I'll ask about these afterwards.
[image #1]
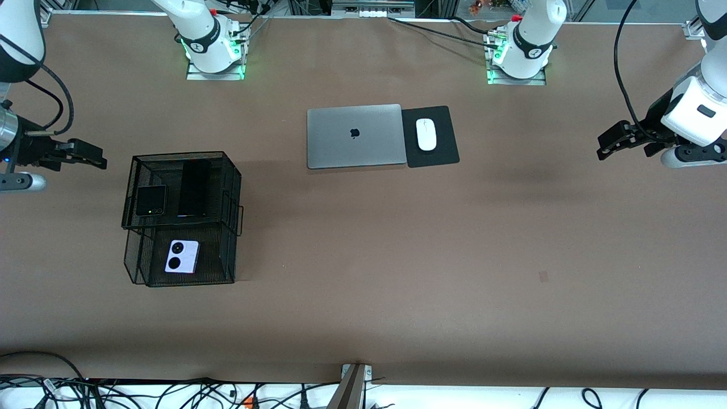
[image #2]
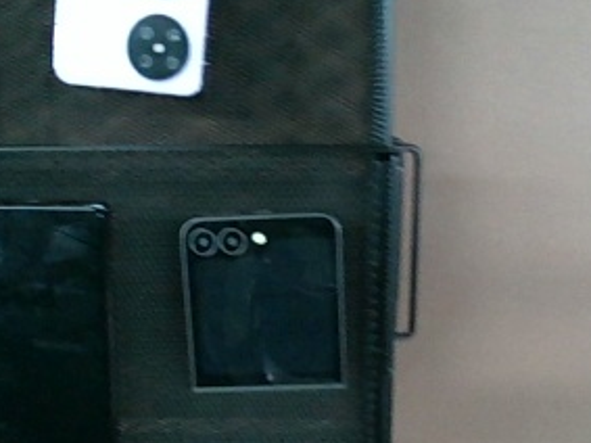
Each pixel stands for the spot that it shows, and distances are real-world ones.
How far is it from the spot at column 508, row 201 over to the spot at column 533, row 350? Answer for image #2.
3.8 inches
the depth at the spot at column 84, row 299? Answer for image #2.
Depth: 14.6 inches.
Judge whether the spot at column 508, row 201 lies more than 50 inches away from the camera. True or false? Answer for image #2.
False
